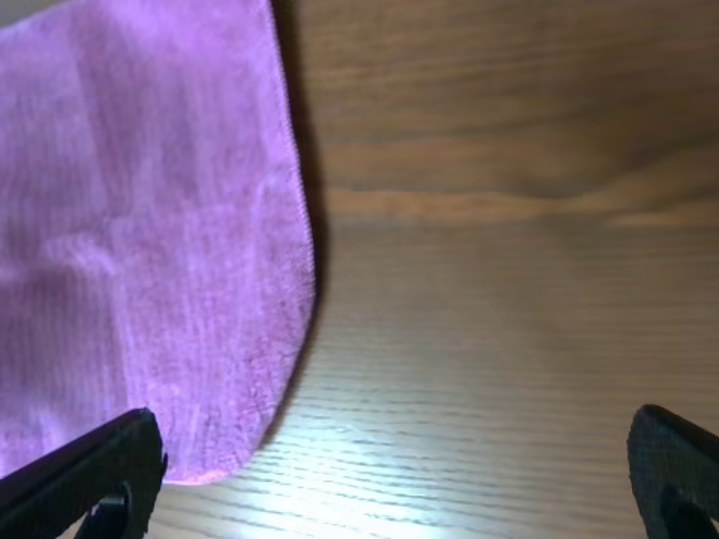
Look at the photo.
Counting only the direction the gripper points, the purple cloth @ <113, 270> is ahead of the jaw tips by 183 mm.
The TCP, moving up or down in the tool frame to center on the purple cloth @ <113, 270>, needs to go 48 mm down.
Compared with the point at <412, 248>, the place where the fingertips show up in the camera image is lower.
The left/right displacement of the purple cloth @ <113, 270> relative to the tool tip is 161 mm to the left.
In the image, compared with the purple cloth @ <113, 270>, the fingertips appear lower.
